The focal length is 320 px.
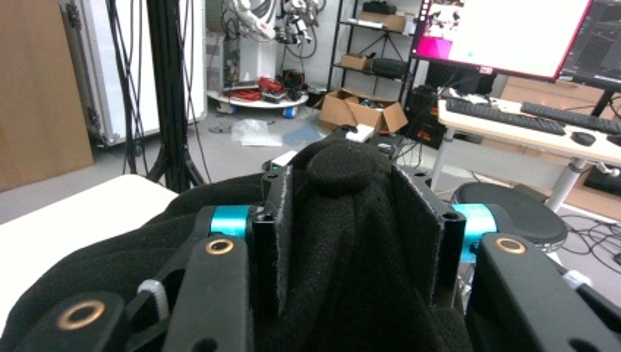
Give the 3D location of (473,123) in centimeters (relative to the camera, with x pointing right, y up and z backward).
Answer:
(61.0, 19.2, -118.5)

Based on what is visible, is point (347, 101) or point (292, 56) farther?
point (292, 56)

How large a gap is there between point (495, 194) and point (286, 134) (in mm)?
1733

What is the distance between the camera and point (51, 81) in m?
1.445

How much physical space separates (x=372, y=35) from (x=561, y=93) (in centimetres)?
157.3

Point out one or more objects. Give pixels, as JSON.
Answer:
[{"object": "small button-like knob", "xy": [341, 167]}]

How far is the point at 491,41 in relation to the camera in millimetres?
1330

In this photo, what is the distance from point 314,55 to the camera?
121.99 inches

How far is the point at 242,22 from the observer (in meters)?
2.482

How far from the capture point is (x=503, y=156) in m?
1.564

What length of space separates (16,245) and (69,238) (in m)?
0.057

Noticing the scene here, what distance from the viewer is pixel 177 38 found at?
1106 mm

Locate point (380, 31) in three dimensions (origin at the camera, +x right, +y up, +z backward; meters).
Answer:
(0.621, 1.284, -2.833)

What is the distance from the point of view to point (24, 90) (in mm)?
1375

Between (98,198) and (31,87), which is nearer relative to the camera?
(98,198)

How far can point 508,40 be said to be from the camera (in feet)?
4.272

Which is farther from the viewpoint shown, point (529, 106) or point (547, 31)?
point (529, 106)

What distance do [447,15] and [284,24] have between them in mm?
1699
